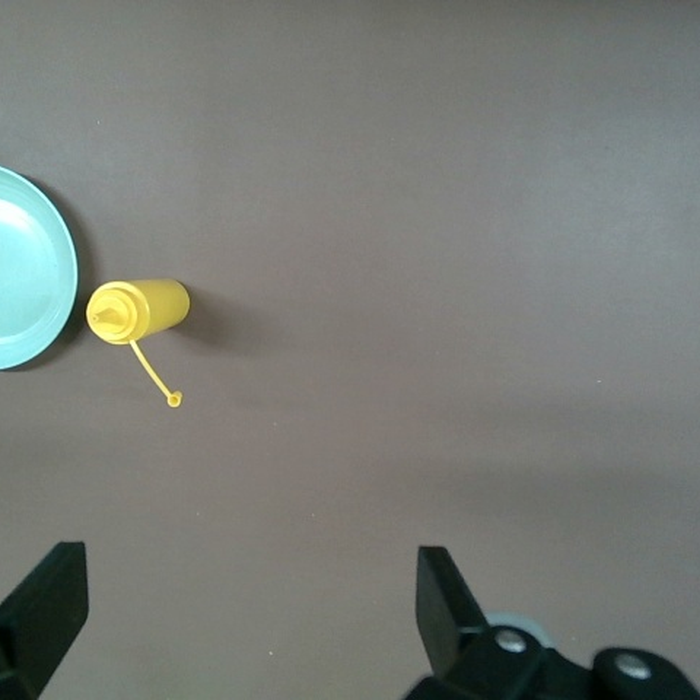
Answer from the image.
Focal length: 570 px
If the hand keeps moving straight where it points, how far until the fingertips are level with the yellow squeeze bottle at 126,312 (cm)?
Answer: 25.8 centimeters
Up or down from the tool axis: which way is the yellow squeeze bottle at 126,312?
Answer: up
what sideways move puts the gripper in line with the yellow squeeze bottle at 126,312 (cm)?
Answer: left by 10.9 centimeters
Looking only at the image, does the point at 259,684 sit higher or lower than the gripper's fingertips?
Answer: lower
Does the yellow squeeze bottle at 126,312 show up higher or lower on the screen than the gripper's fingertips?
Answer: higher
